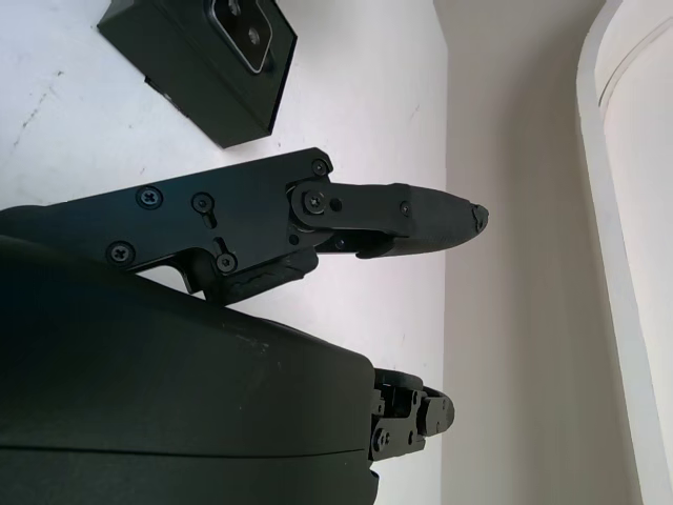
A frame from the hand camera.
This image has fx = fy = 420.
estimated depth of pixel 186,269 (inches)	3.3
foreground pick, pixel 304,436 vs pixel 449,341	pixel 304,436
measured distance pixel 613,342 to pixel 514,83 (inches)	21.4
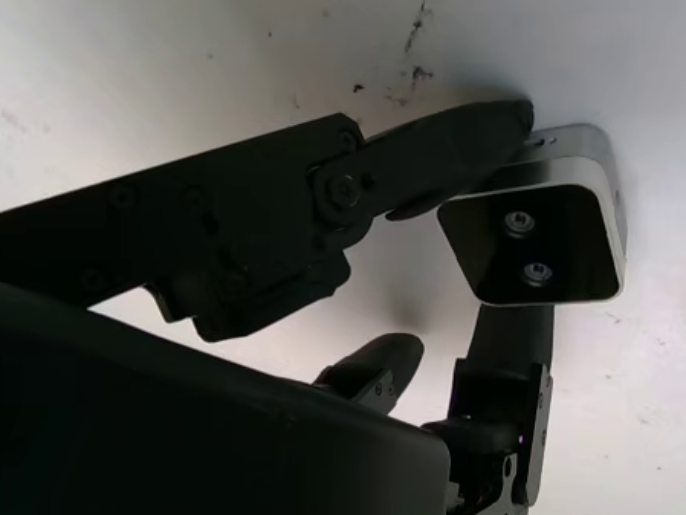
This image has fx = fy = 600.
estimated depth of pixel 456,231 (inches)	5.8
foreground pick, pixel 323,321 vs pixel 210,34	pixel 210,34
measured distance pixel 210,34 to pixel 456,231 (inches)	3.3
